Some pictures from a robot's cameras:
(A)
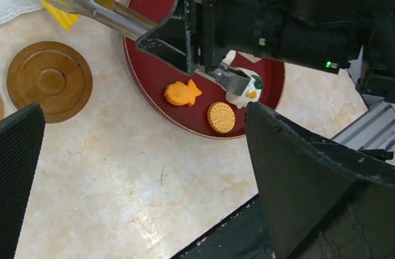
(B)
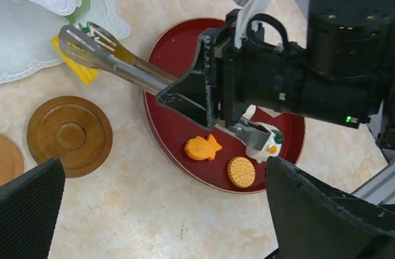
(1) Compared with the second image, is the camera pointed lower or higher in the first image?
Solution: lower
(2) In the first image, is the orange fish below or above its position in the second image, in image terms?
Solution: above
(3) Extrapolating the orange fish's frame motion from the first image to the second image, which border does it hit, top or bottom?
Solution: bottom
